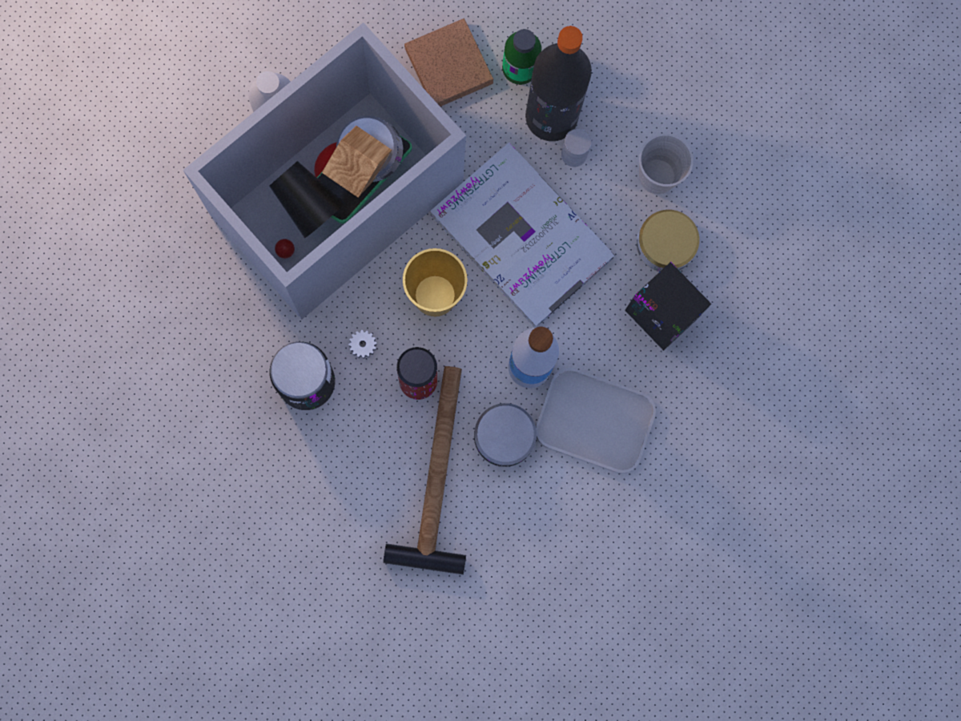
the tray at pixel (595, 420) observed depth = 2.03 m
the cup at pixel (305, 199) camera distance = 1.89 m
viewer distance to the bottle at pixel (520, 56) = 2.02 m
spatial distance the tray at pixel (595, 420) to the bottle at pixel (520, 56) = 0.51 m
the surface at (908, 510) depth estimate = 2.03 m
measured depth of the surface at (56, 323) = 2.03 m
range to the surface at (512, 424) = 1.99 m
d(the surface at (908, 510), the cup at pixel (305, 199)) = 0.93 m
